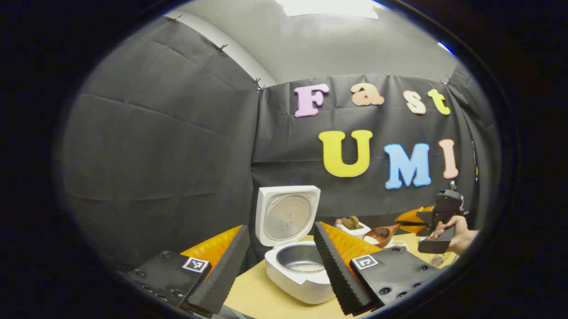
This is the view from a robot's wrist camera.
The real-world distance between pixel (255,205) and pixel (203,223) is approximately 47.9 cm.
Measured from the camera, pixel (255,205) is 108.0 cm away.
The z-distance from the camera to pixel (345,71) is 214.2 cm.
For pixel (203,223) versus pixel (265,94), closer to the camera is pixel (203,223).
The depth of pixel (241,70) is 105.7 cm.
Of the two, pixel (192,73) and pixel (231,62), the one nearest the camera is pixel (192,73).
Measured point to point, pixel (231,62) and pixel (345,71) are 223.9 cm apart.
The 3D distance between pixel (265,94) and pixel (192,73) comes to 83.2 cm.
